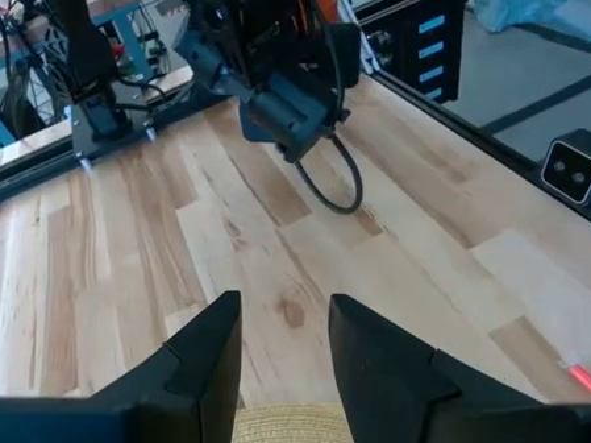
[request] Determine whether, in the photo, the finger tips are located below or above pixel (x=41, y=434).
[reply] above
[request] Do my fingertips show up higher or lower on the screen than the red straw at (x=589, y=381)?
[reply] higher
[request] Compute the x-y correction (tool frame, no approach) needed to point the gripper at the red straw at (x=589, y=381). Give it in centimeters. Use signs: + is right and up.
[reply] [+20.8, -12.5]
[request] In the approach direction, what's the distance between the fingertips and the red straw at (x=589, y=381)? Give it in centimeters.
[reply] 13.3
